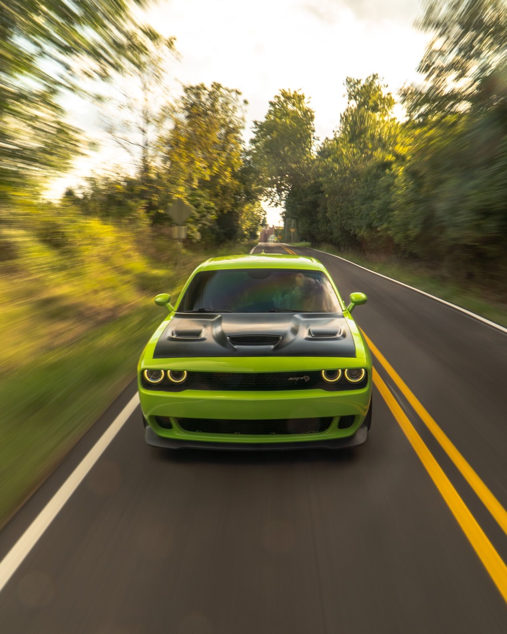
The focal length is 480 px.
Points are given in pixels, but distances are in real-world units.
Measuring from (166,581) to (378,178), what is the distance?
112 ft

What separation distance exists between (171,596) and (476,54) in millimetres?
15599

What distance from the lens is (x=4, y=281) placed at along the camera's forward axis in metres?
9.09

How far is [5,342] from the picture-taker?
7805mm

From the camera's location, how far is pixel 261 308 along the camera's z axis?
462 centimetres

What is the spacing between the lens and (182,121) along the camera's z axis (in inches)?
818

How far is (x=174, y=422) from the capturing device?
367cm

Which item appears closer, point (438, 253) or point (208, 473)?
point (208, 473)

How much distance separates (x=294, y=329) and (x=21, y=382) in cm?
391

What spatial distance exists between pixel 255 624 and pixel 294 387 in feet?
5.23

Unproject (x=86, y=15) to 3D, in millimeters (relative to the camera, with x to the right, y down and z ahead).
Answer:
(-2887, -5224, 8383)

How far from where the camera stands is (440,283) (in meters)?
18.5

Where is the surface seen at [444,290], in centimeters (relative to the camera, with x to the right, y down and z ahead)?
(647, -90, 1636)

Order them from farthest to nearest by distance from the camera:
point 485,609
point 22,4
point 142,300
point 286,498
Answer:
point 142,300
point 22,4
point 286,498
point 485,609

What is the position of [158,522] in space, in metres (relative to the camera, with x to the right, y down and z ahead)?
(-0.61, 1.31, 3.09)

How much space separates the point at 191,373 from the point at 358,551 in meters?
1.64

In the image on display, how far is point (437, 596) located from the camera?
8.07 ft

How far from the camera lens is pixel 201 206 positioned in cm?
2711

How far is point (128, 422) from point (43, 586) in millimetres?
2214

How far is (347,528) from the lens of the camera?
9.87 ft

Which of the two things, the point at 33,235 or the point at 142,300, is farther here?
the point at 142,300

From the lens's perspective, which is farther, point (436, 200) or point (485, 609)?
point (436, 200)

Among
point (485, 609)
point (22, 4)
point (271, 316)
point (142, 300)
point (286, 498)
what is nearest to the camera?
point (485, 609)
